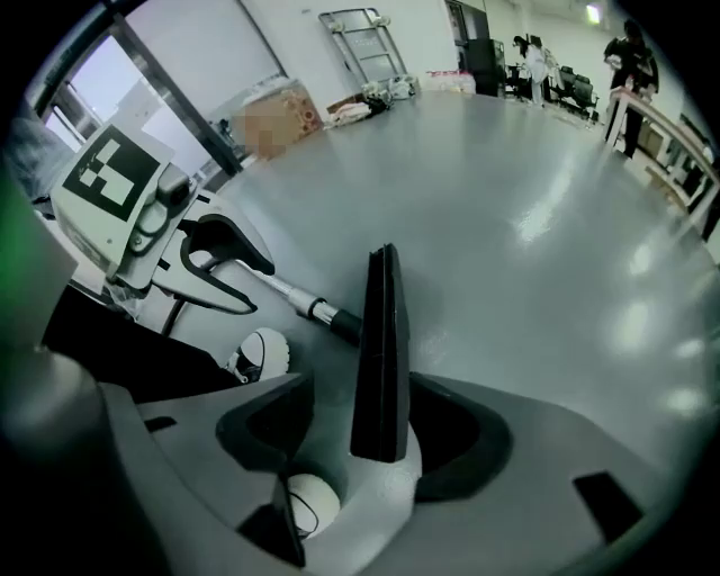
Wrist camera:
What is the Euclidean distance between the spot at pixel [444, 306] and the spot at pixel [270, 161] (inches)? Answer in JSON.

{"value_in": 64.2}

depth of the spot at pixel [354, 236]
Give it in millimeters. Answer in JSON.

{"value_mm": 372}

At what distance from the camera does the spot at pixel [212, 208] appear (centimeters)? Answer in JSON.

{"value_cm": 12.9}

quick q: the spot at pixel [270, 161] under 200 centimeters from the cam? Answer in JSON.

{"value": true}

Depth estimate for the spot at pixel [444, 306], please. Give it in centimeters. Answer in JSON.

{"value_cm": 24.2}

